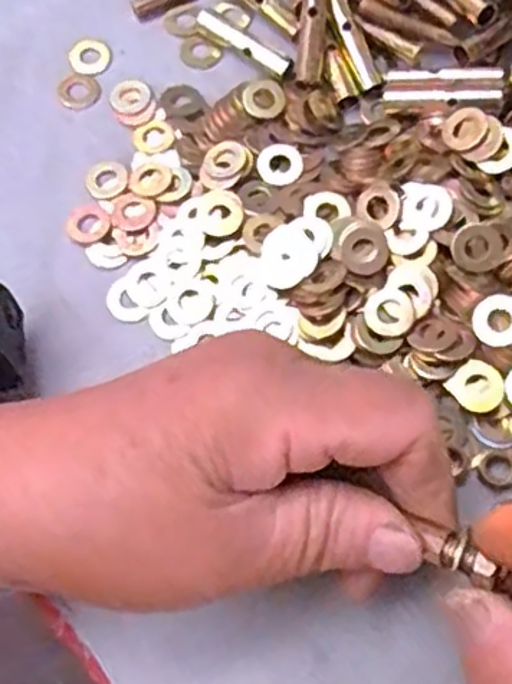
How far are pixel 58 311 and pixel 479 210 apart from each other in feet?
0.495

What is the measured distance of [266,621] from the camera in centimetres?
24.8

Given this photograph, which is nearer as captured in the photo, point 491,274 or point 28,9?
point 491,274

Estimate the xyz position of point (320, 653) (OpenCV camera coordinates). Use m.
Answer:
(0.019, 0.091, 0.245)

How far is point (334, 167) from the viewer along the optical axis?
0.997 ft

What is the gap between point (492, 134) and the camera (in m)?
0.277

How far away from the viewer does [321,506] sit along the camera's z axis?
0.214m

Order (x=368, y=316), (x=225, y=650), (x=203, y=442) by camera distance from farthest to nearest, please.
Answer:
(x=368, y=316) → (x=225, y=650) → (x=203, y=442)

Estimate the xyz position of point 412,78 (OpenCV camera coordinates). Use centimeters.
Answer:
(6.0, -10.2, 30.8)

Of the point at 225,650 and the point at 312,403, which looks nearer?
the point at 312,403

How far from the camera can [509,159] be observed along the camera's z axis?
0.275 m

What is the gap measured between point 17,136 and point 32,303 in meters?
0.071

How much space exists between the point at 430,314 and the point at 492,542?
0.092 m

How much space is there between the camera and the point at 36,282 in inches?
11.42

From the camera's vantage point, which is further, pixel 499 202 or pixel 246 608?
pixel 499 202

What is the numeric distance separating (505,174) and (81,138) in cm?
15.9

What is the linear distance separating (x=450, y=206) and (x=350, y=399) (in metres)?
0.108

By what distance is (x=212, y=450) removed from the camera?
0.638 ft

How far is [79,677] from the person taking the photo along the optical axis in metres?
0.386

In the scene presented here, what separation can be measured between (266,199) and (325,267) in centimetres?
3.7

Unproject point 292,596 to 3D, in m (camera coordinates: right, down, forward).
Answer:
(0.011, 0.076, 0.250)

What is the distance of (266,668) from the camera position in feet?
0.798

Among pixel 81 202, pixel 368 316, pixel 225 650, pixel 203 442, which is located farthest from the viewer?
pixel 81 202
